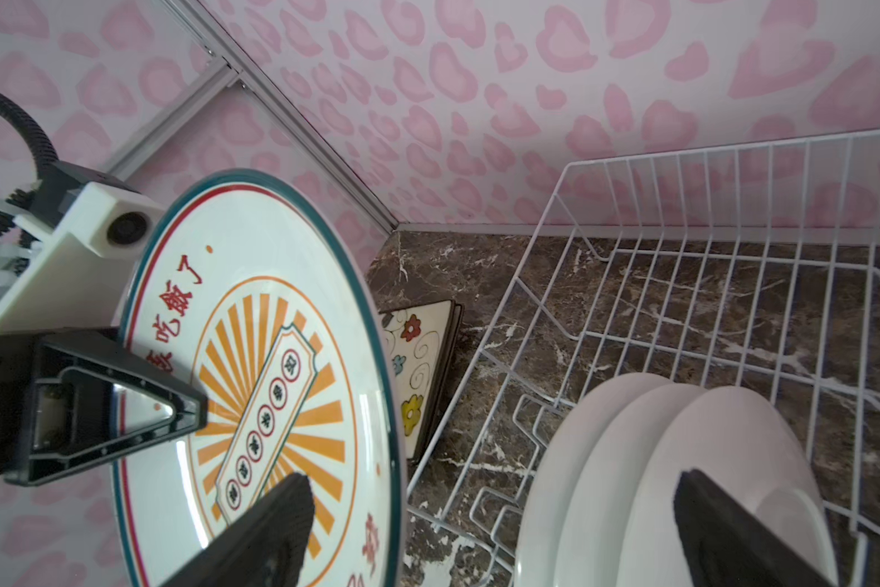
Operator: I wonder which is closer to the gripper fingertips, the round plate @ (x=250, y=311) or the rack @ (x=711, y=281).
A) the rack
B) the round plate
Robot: B
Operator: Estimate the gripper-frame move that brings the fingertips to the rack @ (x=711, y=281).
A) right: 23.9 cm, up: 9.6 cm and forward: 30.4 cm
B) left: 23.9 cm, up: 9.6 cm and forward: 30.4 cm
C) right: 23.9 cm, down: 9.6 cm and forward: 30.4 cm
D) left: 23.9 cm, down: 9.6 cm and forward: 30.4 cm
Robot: C
